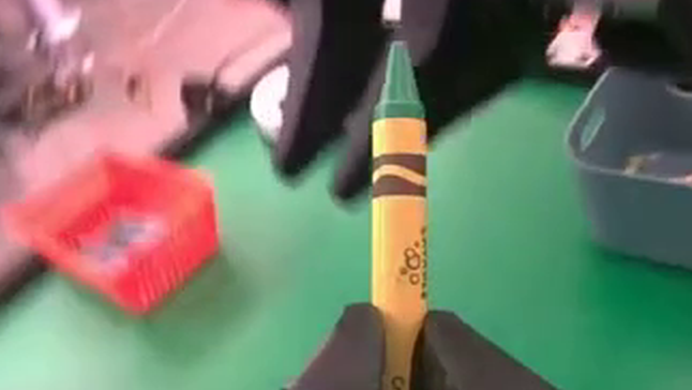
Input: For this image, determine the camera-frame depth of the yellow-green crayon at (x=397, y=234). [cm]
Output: Depth: 10.2 centimeters.
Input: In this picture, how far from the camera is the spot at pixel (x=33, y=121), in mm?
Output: The spot at pixel (x=33, y=121) sits about 2994 millimeters away.
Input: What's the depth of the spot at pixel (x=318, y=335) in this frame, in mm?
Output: 466 millimeters, roughly.
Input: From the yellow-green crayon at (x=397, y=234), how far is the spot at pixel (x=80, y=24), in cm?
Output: Looks like 408.5 centimeters.
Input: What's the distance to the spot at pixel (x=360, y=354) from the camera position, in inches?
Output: Maybe 3.4 inches.
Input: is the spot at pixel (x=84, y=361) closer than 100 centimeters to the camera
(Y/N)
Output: Y
